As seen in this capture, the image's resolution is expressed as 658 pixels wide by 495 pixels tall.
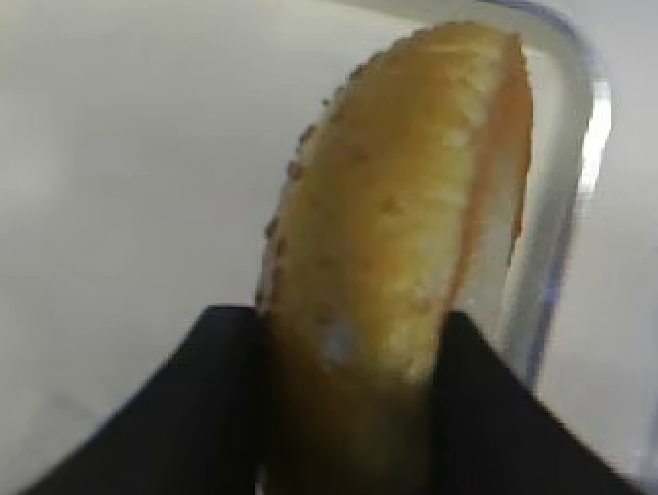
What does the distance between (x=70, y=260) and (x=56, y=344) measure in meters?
0.03

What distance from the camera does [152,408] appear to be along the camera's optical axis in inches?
3.66

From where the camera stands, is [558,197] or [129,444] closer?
[129,444]

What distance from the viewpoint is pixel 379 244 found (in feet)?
0.36

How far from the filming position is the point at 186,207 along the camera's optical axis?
0.36m

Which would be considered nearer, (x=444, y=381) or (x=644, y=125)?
(x=444, y=381)

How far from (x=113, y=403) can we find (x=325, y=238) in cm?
27.6

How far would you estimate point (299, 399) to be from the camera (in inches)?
4.46

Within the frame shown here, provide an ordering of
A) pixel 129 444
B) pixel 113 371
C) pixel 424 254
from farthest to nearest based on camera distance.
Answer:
pixel 113 371 > pixel 424 254 > pixel 129 444

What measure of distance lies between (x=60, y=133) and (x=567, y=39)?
0.19 metres

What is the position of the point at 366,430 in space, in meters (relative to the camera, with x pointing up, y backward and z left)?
(-0.020, -0.110, -0.004)

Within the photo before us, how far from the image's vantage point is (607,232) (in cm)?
30.5

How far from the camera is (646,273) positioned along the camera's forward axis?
30.2 centimetres

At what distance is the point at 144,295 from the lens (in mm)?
366

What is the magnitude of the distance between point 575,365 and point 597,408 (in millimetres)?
14

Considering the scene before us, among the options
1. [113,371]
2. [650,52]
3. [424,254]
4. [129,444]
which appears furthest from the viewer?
[113,371]

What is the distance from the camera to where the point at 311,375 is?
0.11 m

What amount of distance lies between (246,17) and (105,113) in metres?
0.07

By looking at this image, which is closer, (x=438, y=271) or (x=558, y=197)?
(x=438, y=271)

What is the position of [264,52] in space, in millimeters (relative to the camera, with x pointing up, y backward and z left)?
(68, -345, 23)

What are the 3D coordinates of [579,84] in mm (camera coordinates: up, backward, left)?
(50, -306, -78)

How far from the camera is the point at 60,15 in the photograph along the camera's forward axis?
0.38m

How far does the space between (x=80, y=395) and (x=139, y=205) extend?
2.90 inches
